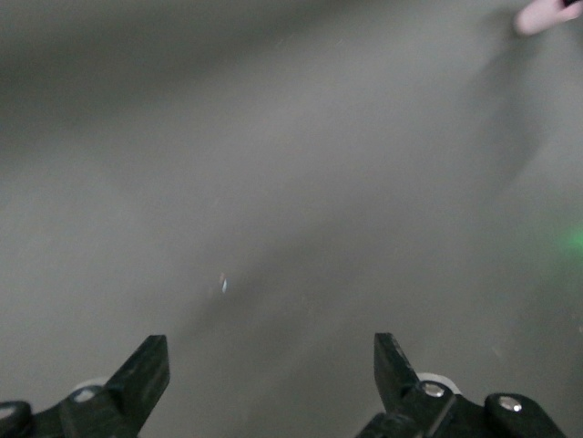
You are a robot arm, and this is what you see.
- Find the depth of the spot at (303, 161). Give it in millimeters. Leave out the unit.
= 502
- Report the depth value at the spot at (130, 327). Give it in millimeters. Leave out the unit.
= 394
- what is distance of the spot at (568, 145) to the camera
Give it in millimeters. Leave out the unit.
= 804
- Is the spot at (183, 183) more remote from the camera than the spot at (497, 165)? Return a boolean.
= False
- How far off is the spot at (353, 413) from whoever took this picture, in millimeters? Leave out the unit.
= 510
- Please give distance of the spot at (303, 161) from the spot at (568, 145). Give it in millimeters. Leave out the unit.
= 693
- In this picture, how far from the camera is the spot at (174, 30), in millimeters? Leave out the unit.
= 434
